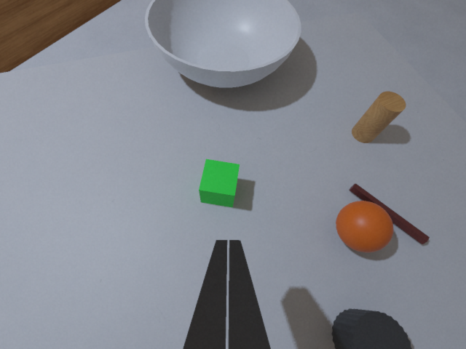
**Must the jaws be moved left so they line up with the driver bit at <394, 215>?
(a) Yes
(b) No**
(b) No

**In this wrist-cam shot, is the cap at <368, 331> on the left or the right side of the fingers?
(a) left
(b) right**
(b) right

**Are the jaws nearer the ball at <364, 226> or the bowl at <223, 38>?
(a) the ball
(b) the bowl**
(a) the ball

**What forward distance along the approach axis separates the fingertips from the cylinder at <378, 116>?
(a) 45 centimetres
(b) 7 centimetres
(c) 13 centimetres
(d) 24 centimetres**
(c) 13 centimetres

